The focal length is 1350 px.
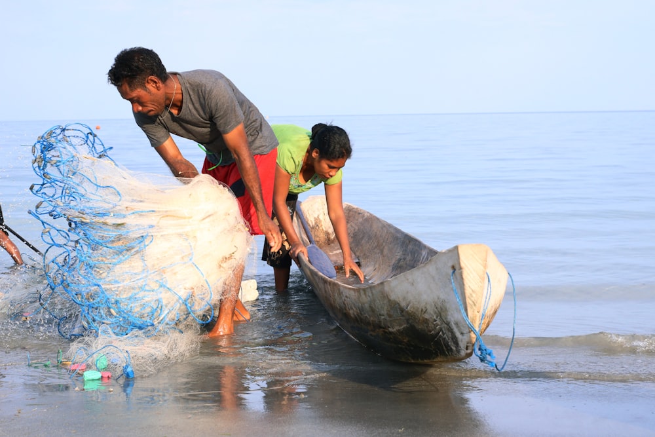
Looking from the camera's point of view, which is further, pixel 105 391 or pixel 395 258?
pixel 395 258

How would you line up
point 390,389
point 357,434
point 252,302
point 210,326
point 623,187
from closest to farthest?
point 357,434
point 390,389
point 210,326
point 252,302
point 623,187

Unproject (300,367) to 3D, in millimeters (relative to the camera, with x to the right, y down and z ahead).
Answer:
(-139, 777, 7055)

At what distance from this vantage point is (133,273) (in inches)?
266

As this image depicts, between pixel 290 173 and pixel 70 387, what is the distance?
8.65ft

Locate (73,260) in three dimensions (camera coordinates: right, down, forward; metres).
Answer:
(-1.34, 0.22, 7.11)

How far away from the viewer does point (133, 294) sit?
675 centimetres

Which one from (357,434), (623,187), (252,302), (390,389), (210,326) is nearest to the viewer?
(357,434)

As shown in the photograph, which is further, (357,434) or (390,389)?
(390,389)

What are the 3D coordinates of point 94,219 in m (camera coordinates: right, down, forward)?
(-1.14, 0.01, 6.61)

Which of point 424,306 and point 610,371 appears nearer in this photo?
point 424,306

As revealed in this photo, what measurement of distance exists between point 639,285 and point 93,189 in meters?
6.26

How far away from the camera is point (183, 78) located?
7184mm

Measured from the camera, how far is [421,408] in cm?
580

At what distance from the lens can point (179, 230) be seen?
22.6ft

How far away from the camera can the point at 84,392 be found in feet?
20.0

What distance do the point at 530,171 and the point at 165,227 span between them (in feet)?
77.5

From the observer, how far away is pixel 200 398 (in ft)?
19.7

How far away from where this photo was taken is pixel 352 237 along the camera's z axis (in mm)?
11523

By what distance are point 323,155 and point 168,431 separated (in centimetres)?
289

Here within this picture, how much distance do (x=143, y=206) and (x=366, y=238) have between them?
4.50 meters

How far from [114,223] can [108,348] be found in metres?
0.61

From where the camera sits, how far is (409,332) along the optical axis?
245 inches
